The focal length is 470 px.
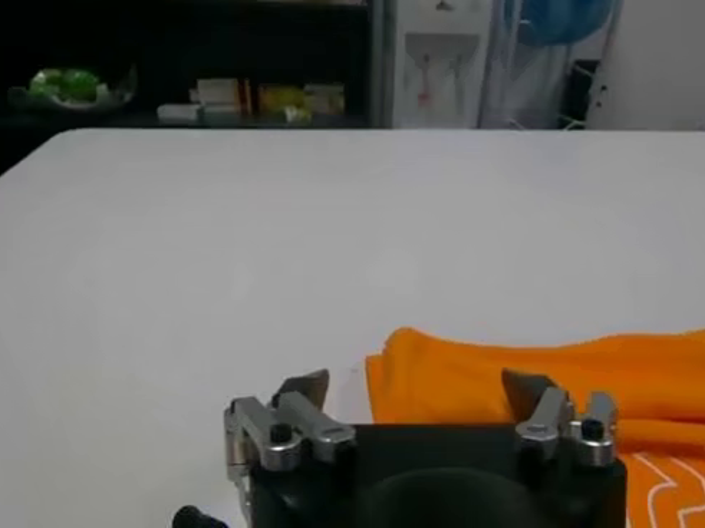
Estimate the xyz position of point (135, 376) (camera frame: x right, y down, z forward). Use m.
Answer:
(-0.119, 0.062, 0.272)

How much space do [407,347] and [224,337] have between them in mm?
112

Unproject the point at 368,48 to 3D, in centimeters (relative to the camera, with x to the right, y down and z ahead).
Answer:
(5.8, -74.7, 163.4)

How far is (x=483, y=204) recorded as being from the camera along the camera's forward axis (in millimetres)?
444

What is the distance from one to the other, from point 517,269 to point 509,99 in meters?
1.772

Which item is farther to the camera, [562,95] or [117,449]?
[562,95]

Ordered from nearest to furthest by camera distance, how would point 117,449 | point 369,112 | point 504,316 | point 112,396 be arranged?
point 117,449 < point 112,396 < point 504,316 < point 369,112

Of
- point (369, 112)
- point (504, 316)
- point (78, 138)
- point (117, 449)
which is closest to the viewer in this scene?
point (117, 449)

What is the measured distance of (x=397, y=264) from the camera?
36.2 cm

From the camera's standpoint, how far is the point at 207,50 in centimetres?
176.3

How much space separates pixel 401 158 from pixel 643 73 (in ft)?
6.198

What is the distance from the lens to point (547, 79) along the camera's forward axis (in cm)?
186.3

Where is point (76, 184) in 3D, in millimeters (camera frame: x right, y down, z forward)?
(-257, -75, 467)

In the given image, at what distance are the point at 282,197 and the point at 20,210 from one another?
21.8cm

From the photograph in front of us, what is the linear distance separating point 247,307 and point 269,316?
0.018 m

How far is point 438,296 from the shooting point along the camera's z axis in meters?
0.329

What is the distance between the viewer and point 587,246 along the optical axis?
15.07 inches

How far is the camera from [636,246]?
1.256ft

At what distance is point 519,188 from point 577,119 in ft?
4.916

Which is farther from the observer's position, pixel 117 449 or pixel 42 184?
pixel 42 184

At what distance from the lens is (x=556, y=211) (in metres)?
0.434

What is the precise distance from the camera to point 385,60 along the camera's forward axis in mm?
1559

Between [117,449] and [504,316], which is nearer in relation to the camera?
[117,449]
